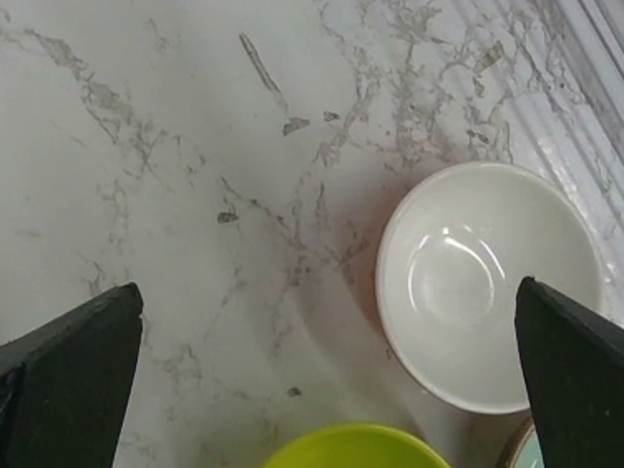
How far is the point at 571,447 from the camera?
0.375 feet

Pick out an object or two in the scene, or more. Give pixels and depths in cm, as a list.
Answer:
- white-inside bowl (488,286): 34.3 cm
- marble table (126,68): 33.3 cm

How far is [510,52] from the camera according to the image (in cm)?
38.3

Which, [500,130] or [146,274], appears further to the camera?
[500,130]

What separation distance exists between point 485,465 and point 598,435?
0.858 ft

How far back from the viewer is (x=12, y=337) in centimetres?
30.5

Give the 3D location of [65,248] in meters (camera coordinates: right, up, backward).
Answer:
(-0.118, -0.007, -0.315)

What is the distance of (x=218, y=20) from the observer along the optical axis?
347 millimetres

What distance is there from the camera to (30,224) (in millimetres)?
313

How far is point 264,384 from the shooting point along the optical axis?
326 millimetres

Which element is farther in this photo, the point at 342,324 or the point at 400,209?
the point at 342,324

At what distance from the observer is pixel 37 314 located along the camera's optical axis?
0.308m

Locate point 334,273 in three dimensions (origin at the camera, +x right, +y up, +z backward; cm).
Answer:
(1.2, -2.0, -34.1)

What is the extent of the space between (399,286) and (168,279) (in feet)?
0.375

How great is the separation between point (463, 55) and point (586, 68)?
0.271ft

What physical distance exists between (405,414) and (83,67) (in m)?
0.242

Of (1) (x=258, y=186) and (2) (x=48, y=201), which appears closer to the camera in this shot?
(2) (x=48, y=201)

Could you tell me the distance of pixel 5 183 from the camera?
313 millimetres
